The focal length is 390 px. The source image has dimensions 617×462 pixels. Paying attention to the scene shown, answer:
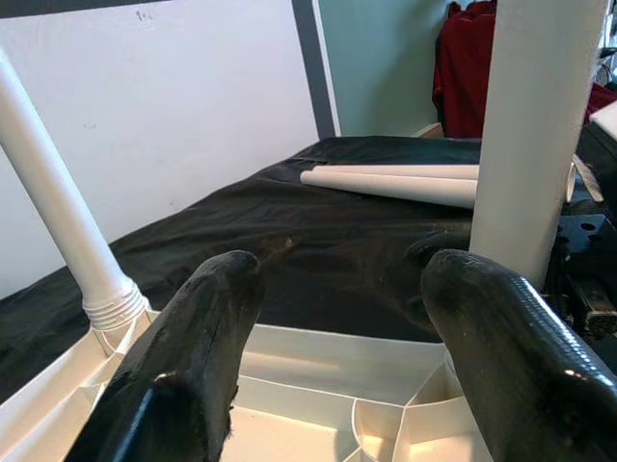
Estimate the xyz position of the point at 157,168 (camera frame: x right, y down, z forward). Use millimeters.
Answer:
(-271, -109, 691)

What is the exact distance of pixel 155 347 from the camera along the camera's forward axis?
0.207ft

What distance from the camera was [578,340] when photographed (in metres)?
0.061

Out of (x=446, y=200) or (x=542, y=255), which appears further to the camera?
(x=446, y=200)

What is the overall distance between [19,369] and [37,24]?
474mm

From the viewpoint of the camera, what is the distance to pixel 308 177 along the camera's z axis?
0.702 meters

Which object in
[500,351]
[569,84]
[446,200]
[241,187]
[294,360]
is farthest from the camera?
[241,187]

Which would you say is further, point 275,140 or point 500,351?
point 275,140

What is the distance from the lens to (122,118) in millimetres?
637

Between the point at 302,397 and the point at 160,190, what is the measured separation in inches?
21.69

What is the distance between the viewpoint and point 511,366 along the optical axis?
6.5cm

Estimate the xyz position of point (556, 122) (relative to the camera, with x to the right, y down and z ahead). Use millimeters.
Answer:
(101, -45, 161)

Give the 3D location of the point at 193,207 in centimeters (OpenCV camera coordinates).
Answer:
(-19.1, -3.7, 63.5)

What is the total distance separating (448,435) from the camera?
0.208 m

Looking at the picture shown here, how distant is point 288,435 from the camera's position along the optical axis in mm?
237

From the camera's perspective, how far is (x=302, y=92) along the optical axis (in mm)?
902

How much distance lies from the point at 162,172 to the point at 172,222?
0.530 ft

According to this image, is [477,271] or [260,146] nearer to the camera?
[477,271]

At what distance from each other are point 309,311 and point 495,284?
0.971ft

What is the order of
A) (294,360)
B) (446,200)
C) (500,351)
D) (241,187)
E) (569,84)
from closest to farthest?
(500,351) → (569,84) → (294,360) → (446,200) → (241,187)

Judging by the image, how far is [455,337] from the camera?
85 mm

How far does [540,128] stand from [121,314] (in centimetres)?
32.4

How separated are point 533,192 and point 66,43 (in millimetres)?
656
